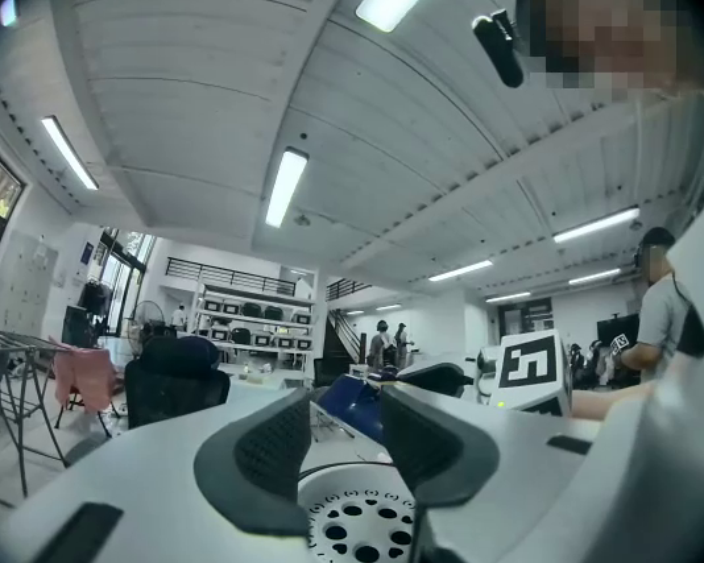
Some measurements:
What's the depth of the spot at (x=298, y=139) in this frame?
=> In camera coordinates, the spot at (x=298, y=139) has a depth of 1.535 m.
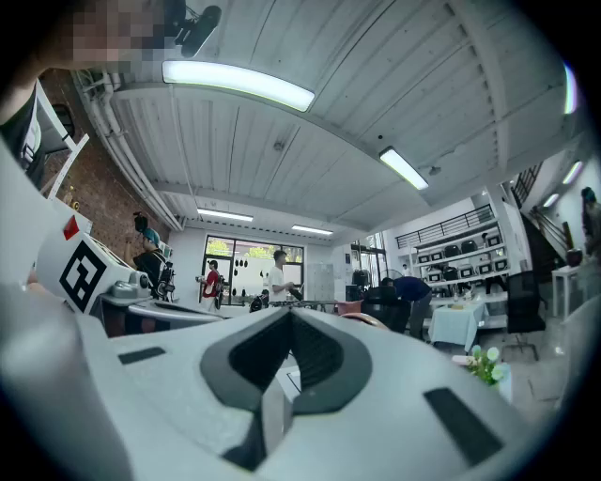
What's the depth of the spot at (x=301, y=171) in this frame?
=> In camera coordinates, the spot at (x=301, y=171) has a depth of 2.104 m.
